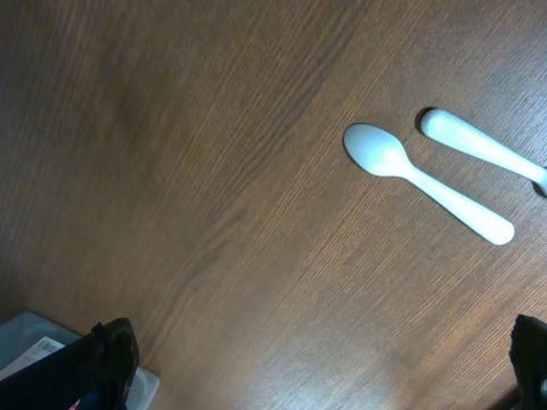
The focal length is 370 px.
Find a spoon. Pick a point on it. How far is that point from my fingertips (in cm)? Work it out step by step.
Where the fingertips would meet: at (313, 339), depth ≈ 9.5 cm
Spoon: at (375, 148), depth ≈ 28.2 cm
Ahead = object depth - fingertip depth = 28.2 - 9.5 = 18.7 cm
Right of the fingertips ≈ 4.7 cm
Down from the fingertips ≈ -7.7 cm
Total distance = √(ahead² + right² + down²) = √(18.7² + 4.7² + (-7.7)²) = 20.8 cm
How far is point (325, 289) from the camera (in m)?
0.342
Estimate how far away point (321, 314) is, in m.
0.352
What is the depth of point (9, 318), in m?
0.397
